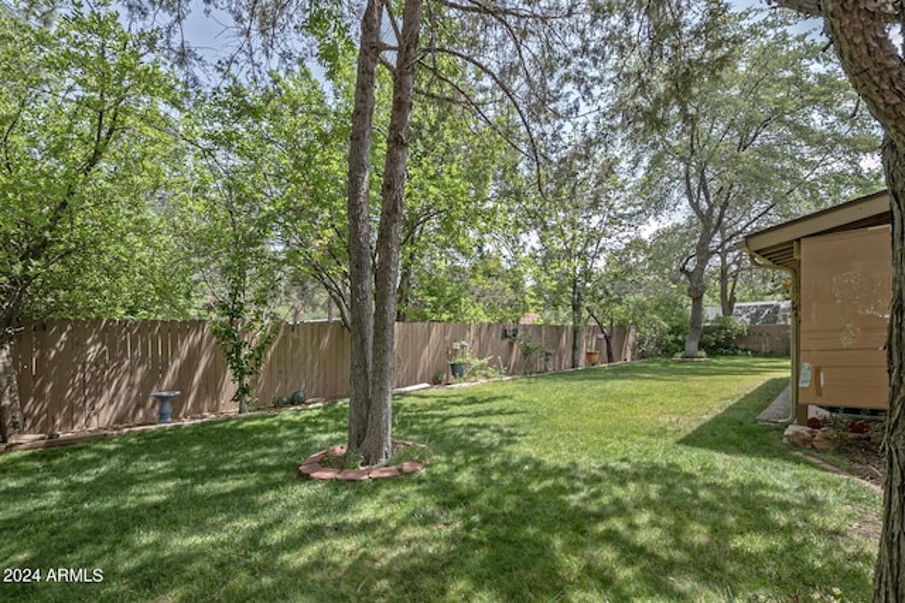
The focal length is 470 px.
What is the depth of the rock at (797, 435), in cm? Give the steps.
Edge pixels: (783, 431), (814, 437)
Physical size ≈ 30.9 cm
Size in pixels = √((814 − 783)² + (437 − 431)²) = 32 px
Distance from the camera = focal length × physical size / size in pixels = 470 × 30.9 / 32 = 453.8 cm
